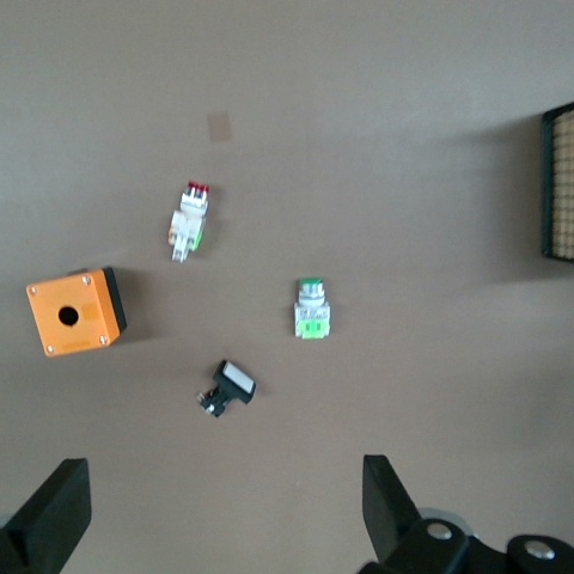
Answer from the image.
<question>Jaw opening for the orange box at [78, 310]?</question>
<answer>4 inches</answer>
